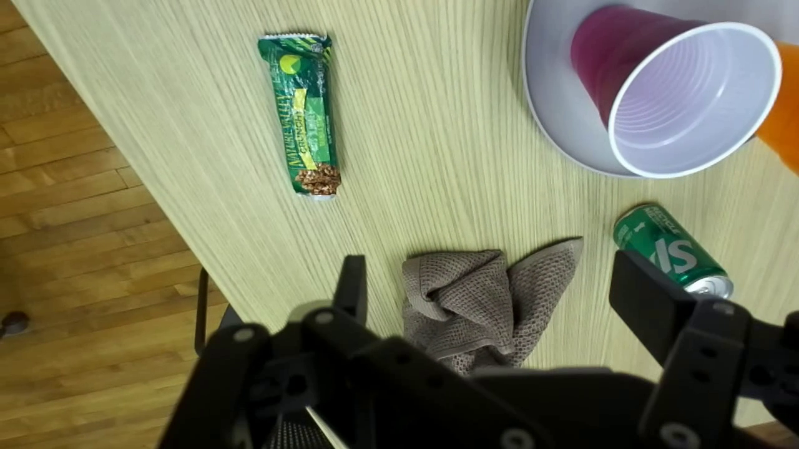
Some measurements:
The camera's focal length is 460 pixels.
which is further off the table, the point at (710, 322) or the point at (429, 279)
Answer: The point at (710, 322)
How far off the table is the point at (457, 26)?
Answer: 0 millimeters
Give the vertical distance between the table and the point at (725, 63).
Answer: 89 millimeters
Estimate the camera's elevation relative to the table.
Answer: 348 millimeters
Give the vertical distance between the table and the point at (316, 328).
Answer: 276 millimeters
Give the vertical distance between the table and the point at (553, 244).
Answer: 0 millimeters
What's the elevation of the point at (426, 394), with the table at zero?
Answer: 303 millimeters
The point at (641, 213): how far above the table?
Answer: 15 millimeters
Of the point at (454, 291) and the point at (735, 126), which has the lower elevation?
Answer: The point at (454, 291)
